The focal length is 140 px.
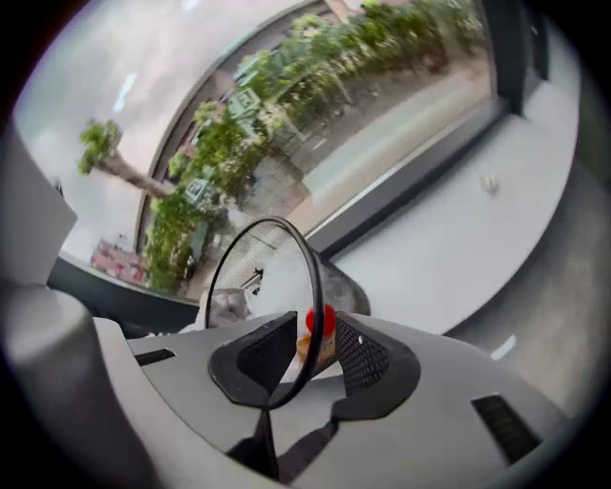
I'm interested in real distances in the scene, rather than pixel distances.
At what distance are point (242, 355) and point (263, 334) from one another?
18 millimetres

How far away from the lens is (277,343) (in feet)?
0.27

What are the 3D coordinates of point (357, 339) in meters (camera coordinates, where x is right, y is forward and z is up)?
(0.028, 0.075, -0.057)

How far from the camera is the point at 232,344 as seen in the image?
5.9 centimetres

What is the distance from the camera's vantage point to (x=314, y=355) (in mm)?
96

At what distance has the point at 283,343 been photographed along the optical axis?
8.8 cm

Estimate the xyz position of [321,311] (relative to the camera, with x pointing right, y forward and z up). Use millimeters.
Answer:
(8, 109, -54)

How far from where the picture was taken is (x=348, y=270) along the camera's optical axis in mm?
387

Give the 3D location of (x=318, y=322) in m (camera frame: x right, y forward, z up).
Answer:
(0.006, 0.106, -0.061)

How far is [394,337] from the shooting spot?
0.06 meters

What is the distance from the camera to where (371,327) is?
7.6cm

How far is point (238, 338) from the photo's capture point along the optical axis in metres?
0.07

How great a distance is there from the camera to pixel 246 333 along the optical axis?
0.07 meters
